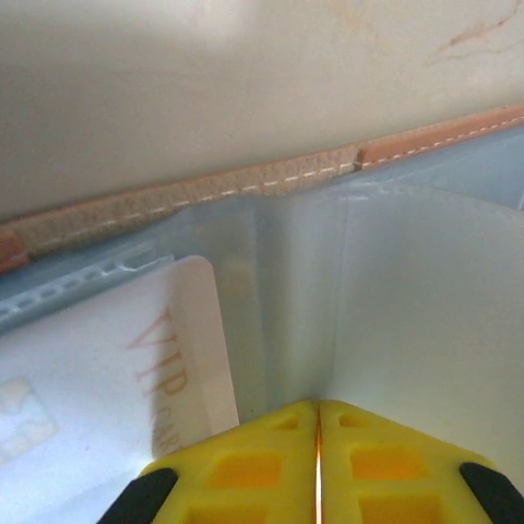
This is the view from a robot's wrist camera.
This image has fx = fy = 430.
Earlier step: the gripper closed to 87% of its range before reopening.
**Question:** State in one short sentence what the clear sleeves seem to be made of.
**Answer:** The sleeves seem to be made of clear, flexible plastic.

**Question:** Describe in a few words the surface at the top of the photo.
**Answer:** Smooth beige, marble-like surface

**Question:** what correction lines the end effector up with the pale pink card at (92, 370)? horizontal and vertical
Answer in a sentence.
**Answer:** Aligning the claw with the pale pink card at (92, 370) in the gripper frame takes 1.2 in left and 1.3 in up.

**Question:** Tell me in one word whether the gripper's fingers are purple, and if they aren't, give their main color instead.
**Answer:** Yellow

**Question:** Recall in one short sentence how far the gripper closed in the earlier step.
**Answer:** The gripper closed to 87% of its range.

